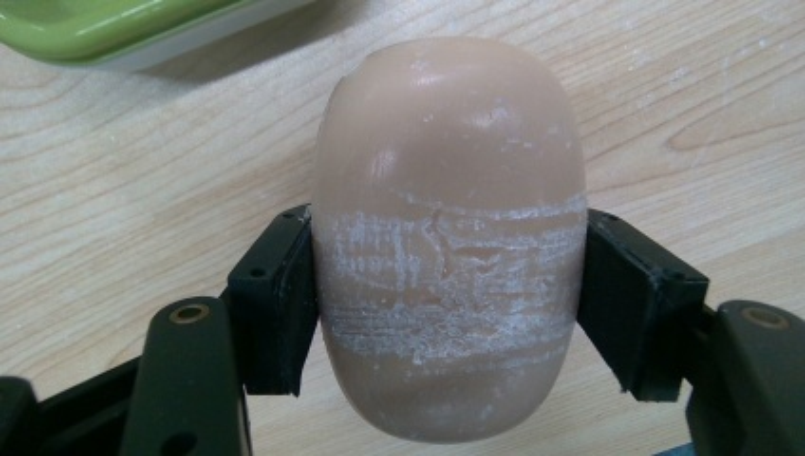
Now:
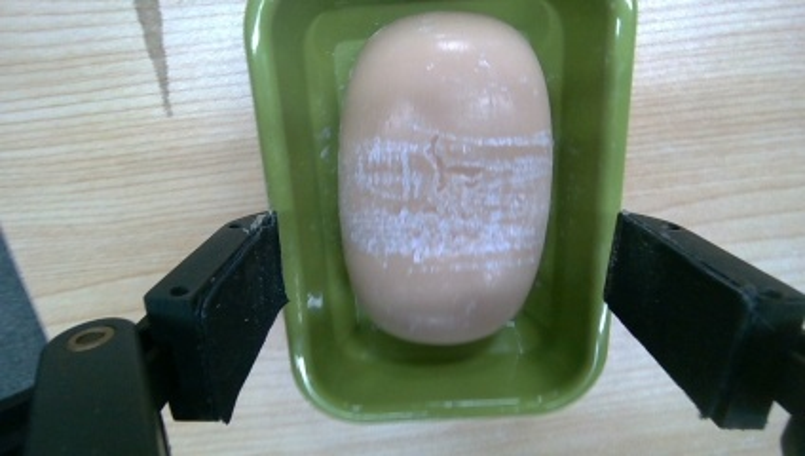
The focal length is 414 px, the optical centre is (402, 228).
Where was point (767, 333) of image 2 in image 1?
on the gripper
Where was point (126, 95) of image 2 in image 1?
out of view
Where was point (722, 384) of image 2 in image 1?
on the gripper
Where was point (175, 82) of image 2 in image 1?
out of view
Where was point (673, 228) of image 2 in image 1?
on the gripper
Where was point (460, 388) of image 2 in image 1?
out of view
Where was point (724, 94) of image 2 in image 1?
out of view
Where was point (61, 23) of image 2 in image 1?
out of view
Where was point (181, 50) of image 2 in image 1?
out of view
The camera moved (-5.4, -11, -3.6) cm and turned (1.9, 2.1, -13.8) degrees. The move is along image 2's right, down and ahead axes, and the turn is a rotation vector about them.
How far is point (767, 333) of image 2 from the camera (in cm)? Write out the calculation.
Same point in image 1: it moves with the camera, so can't triangulate
Depth ≈ 6.4 cm
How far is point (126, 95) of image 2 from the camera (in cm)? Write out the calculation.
Same point in image 1: out of view, so can't triangulate
Depth ≈ 13.4 cm
